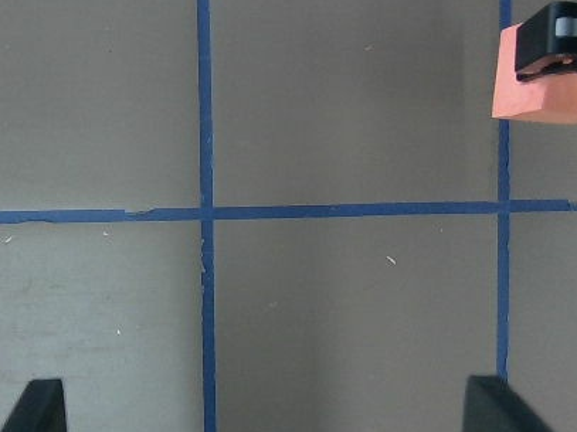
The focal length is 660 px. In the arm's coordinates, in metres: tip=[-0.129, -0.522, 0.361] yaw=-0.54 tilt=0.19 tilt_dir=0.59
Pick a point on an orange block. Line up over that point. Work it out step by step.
Orange block: at (570, 98)
Going straight down, the gripper lands at: (203, 267)
Offset right in the picture ≈ 0.217 m
Offset up in the picture ≈ 0.110 m
Picture right, in the arm's axes = (cos(yaw), sin(yaw)) = (cos(-0.54), sin(-0.54)) = (0.858, -0.514)
Picture up, in the arm's axes = (-sin(yaw), cos(yaw)) = (0.514, 0.858)
Move = offset right × picture right + offset up × picture up = 0.217 × (0.858, -0.514) + 0.110 × (0.514, 0.858) = (0.243, -0.017) m
New position = tip + move = (-0.129, -0.522) + (0.243, -0.017) = (0.114, -0.539) m
Distance to move = √(0.243² + (-0.017)²) = 0.244 m
Lined up to begin with (within 0.02 m)? 0.244 ≥ 0.02, so no
